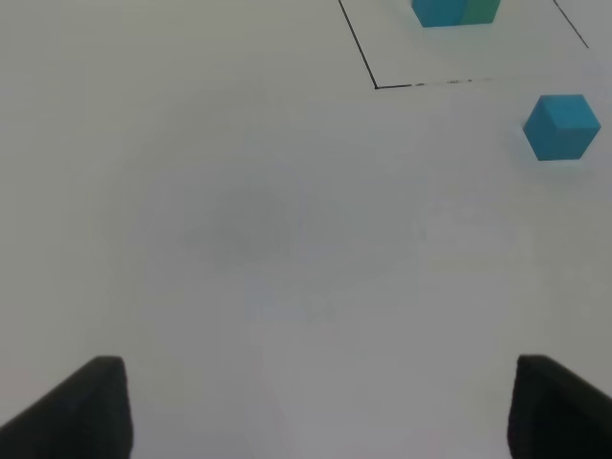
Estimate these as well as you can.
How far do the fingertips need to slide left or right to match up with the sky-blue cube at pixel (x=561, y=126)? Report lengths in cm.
right: 20.4 centimeters

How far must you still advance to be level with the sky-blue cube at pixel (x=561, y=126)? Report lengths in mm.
about 371 millimeters

